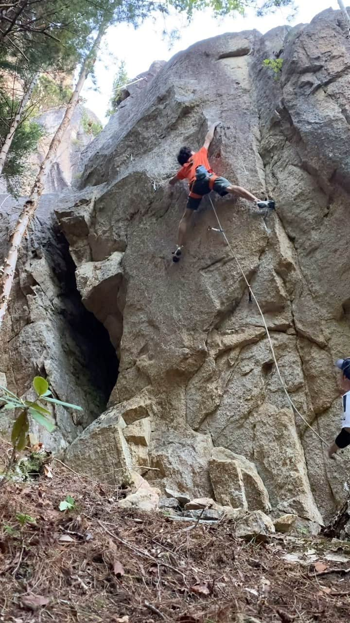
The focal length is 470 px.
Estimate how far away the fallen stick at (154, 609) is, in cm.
233.2
